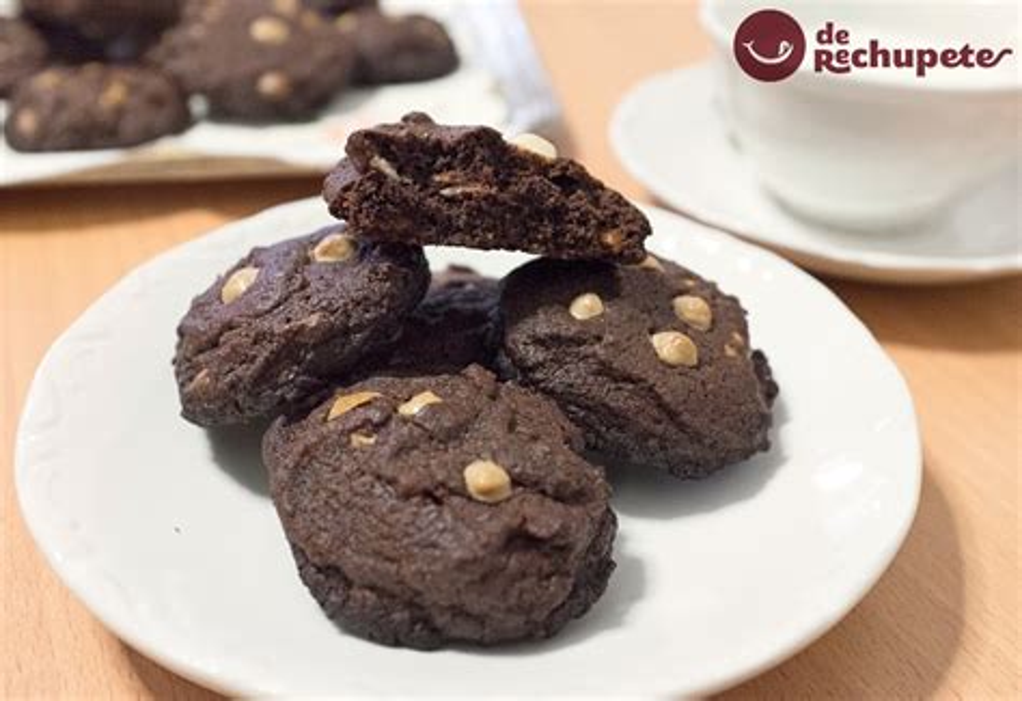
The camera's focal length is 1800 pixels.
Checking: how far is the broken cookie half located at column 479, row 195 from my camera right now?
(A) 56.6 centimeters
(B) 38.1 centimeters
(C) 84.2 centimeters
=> B
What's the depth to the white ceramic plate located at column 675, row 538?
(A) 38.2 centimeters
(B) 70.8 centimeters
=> A
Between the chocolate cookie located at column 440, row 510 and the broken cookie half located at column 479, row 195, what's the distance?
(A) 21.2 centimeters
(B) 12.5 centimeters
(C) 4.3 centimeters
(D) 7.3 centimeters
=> D
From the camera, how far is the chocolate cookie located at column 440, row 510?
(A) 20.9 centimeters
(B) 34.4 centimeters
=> B
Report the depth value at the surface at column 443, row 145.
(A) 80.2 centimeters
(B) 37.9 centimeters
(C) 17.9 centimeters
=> B
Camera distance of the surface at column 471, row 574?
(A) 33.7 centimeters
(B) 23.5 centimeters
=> A
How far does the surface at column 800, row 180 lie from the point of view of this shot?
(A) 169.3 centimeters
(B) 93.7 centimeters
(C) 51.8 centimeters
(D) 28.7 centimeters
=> C
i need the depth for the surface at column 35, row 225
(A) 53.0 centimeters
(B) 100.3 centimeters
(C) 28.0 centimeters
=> A
